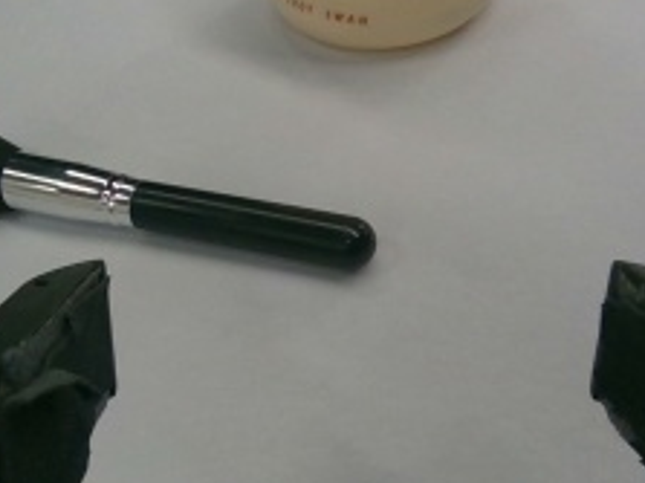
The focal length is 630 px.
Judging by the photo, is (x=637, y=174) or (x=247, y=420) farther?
(x=637, y=174)

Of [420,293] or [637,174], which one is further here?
[637,174]

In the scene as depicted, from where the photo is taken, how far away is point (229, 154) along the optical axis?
0.237m

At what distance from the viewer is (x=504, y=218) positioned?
20.7cm

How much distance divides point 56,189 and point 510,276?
15.0 cm

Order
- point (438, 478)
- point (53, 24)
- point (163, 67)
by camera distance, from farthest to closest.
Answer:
1. point (53, 24)
2. point (163, 67)
3. point (438, 478)

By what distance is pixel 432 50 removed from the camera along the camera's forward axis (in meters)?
0.266

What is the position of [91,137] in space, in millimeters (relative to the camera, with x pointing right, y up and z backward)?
(-93, 42, -251)

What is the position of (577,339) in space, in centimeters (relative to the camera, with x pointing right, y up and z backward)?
(7.1, -2.8, -17.9)

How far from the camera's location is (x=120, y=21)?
30.4 cm

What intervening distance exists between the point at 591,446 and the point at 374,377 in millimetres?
58

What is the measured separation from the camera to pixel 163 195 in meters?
0.203

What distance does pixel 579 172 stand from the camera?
0.713ft

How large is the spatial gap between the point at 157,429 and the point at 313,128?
0.415ft

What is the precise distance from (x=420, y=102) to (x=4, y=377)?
20.6cm

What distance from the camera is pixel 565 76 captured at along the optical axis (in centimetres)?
24.9

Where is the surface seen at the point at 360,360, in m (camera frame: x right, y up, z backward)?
(0.011, -0.034, -0.179)

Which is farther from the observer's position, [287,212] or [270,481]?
[287,212]

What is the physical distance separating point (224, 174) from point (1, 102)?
0.388 ft

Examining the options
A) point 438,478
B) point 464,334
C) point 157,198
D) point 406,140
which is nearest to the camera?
point 438,478

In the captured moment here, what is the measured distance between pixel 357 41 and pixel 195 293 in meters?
0.127

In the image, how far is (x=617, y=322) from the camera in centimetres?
9.1

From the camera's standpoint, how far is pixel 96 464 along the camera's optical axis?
164 mm
